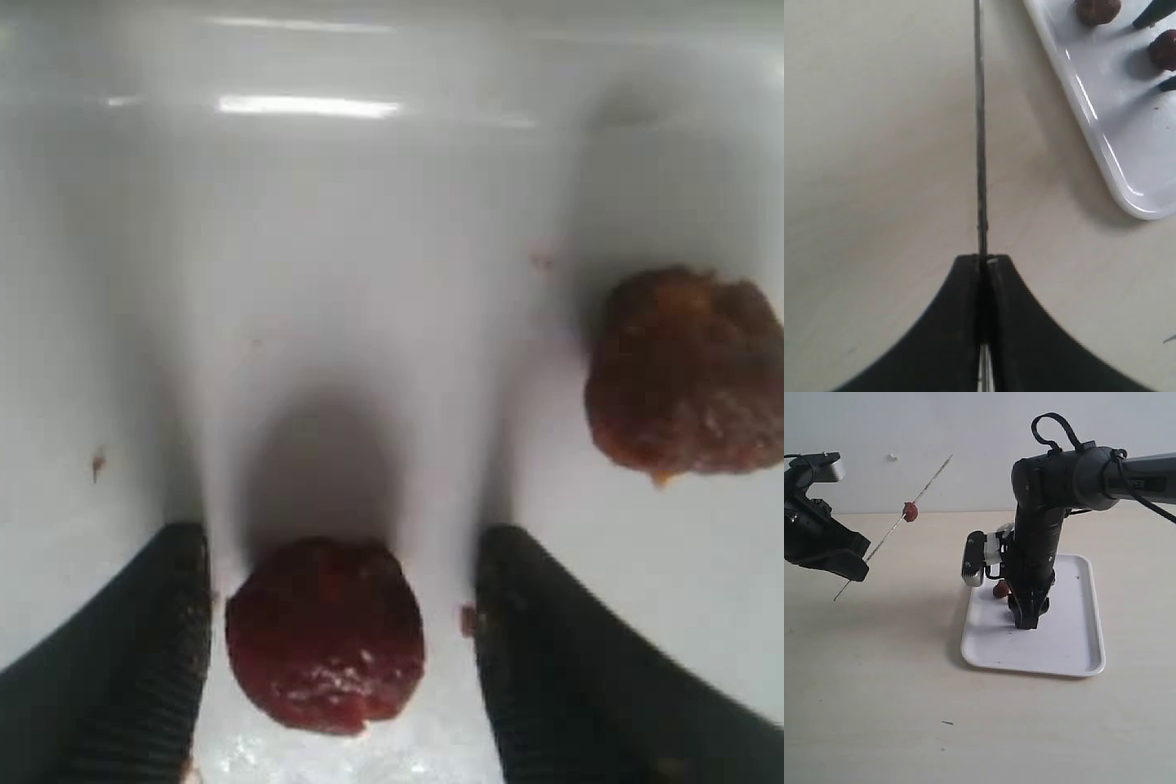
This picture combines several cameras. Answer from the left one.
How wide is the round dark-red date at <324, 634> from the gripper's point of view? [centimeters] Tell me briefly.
Side to side, the width of the round dark-red date at <324, 634> is about 2.6 centimeters.
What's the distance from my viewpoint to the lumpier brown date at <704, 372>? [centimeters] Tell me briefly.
From the viewpoint of this photo, the lumpier brown date at <704, 372> is 9.6 centimeters away.
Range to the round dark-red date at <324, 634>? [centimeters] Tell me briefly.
The camera is separated from the round dark-red date at <324, 634> by 10.2 centimeters.
